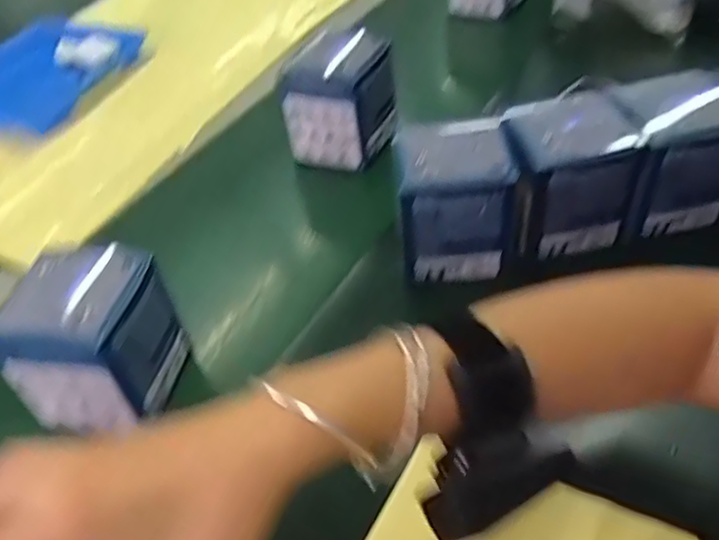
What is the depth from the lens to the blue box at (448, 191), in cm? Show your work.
Edges: (455, 120), (455, 283)
Actual span parallel to the image plane ≈ 12.0 cm
Span in the image = 283 − 120 = 163 px
Focal length ≈ 640 px
Depth = focal length × actual span ÷ span in the image = 640 × 12.0 ÷ 163 = 47.1 cm
